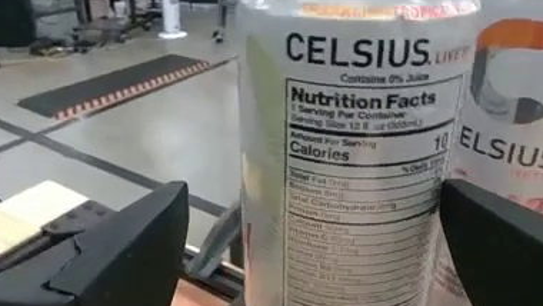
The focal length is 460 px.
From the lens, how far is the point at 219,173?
7.353 ft

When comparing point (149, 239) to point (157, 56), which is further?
point (157, 56)

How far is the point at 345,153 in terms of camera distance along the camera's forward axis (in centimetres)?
9.5

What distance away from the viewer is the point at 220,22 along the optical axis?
4.679 meters

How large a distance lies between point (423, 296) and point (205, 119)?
2.707 metres

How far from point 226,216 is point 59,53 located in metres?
4.039

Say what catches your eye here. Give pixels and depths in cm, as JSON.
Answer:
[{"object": "white can", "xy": [355, 156], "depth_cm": 9.5}]

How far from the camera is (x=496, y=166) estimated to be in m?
0.151

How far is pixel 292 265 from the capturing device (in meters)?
0.111

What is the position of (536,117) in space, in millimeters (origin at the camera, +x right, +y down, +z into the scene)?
(81, -11, 139)

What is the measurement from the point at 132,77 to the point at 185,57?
1.988 feet

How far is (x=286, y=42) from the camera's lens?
90mm

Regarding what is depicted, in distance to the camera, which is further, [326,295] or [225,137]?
[225,137]

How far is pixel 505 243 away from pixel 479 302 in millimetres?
17

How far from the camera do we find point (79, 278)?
0.063 meters

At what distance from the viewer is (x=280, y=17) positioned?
8.8 centimetres

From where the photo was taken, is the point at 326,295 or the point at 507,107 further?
the point at 507,107

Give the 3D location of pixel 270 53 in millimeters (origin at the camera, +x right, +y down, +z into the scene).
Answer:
(0, -20, 93)
